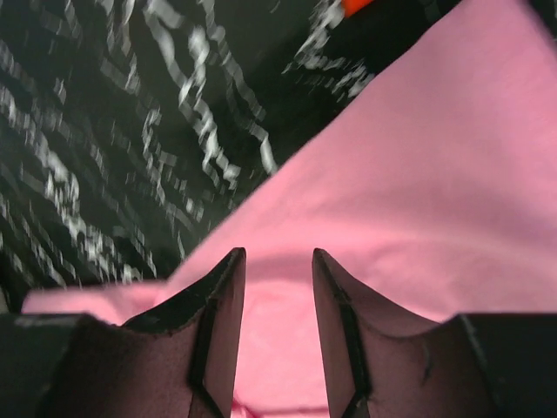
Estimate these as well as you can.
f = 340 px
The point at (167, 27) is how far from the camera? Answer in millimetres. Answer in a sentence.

The distance between the lens and the point at (167, 27) is 250 millimetres.

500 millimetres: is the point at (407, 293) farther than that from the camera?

No

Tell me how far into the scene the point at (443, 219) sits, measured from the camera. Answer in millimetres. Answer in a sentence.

The depth of the point at (443, 219) is 225 millimetres.

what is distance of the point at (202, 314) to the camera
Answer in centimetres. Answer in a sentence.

From where the picture was taken, the point at (202, 314) is about 8.1 centimetres away.

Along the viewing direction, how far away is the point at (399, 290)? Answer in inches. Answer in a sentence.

Seen from the camera, the point at (399, 290) lies at a depth of 10.0 inches.

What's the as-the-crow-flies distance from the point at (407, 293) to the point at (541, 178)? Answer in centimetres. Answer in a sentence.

A string stretched from the point at (407, 293) to the point at (541, 178) would measure 11.4 centimetres.

